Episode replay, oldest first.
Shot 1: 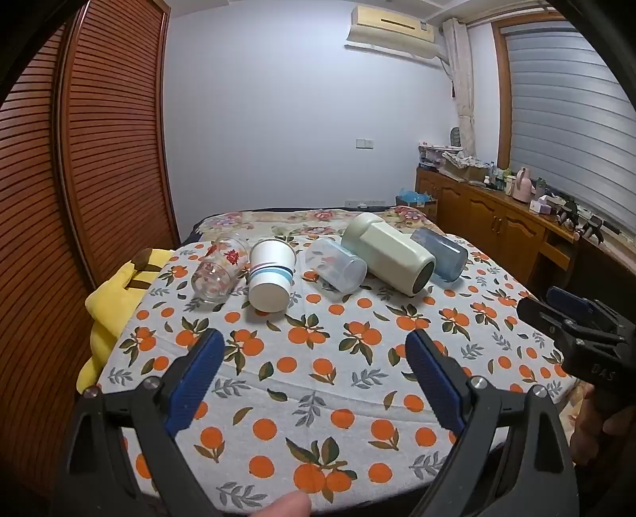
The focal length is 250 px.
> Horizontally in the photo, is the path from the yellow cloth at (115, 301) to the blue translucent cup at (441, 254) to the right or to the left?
Right.
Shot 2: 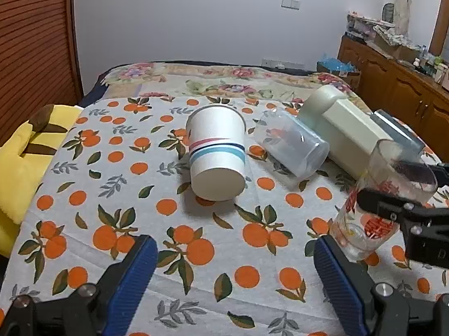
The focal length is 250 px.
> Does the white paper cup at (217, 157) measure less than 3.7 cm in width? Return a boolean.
False
